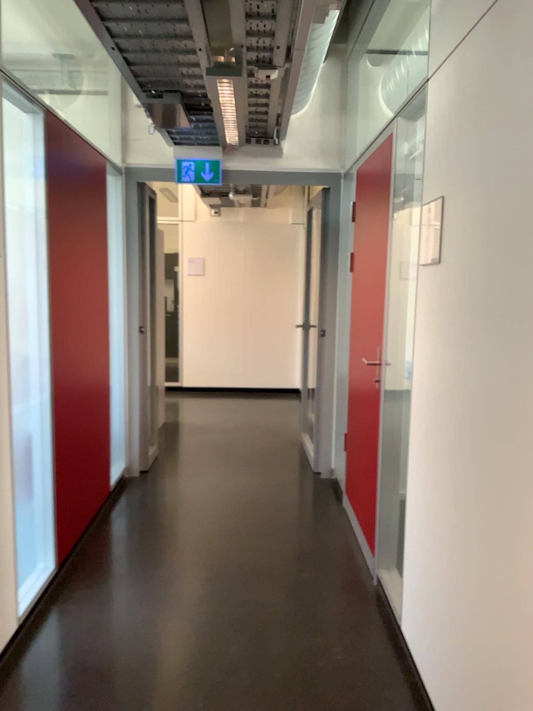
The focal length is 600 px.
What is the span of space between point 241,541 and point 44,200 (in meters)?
2.00

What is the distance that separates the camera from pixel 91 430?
11.2 feet

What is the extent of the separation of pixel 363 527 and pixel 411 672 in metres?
1.04

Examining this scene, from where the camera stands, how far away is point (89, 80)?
3.96 m

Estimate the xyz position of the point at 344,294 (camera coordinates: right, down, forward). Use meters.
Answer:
(0.47, -0.36, 3.68)

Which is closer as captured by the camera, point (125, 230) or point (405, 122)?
point (405, 122)

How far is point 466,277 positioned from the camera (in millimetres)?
1676

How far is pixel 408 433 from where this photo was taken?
2312mm

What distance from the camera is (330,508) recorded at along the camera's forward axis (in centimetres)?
378

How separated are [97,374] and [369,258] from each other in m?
1.70

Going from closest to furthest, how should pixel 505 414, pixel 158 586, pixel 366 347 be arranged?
pixel 505 414, pixel 158 586, pixel 366 347

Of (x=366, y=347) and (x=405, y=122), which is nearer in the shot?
(x=405, y=122)

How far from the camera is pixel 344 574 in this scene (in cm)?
294

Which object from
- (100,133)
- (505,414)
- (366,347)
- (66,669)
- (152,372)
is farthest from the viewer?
(152,372)

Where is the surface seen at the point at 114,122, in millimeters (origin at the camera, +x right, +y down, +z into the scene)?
(-1033, -1552, 4012)

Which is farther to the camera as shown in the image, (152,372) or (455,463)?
(152,372)

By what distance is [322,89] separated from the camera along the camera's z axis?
13.0 ft

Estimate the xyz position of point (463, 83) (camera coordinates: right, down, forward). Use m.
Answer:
(0.57, -0.78, 1.73)

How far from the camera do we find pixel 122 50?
92.8 inches

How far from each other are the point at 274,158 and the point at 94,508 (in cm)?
252

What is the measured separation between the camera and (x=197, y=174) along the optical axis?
13.6ft

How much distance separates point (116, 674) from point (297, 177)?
318cm

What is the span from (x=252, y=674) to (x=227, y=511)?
155 cm
